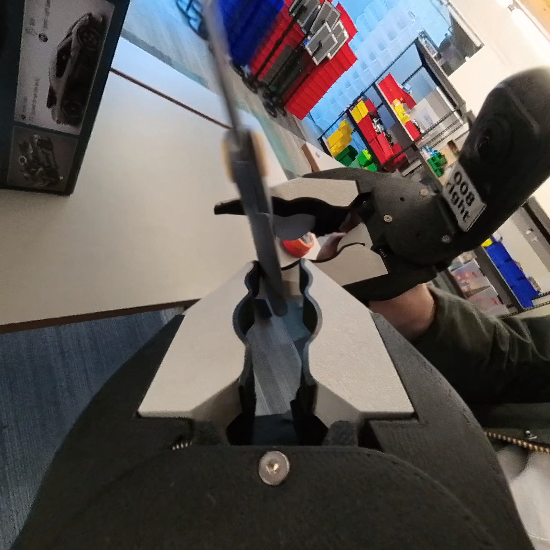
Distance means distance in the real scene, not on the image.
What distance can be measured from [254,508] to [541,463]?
32.3 cm

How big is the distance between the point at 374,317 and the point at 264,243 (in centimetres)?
6.4

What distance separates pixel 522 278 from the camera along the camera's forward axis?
3246 millimetres

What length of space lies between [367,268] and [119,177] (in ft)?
1.703

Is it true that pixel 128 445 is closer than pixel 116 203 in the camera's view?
Yes

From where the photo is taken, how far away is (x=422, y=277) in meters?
0.168

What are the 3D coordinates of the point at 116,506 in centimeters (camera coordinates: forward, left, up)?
(4.5, 2.8, -4.0)

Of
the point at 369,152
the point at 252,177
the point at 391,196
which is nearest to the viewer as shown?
the point at 252,177

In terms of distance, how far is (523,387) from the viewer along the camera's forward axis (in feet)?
0.922

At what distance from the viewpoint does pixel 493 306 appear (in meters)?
3.257

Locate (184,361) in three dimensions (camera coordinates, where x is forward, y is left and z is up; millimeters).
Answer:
(77, 26, -26)

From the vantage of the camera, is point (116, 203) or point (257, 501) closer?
point (257, 501)

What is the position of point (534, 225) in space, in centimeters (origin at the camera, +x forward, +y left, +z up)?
(344.7, -352.8, 67.1)

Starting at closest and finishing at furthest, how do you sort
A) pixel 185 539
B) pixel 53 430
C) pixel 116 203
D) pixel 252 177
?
pixel 185 539, pixel 252 177, pixel 116 203, pixel 53 430

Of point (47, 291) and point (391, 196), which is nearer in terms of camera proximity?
point (391, 196)

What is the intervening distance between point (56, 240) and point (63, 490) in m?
0.432

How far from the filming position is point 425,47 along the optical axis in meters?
3.636

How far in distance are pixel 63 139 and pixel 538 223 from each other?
4925 millimetres

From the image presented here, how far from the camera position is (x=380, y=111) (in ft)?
13.833

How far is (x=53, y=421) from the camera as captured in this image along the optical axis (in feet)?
2.676

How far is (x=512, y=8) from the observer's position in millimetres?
2808

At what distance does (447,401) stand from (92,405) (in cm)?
8.9

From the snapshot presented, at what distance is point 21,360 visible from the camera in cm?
84.0
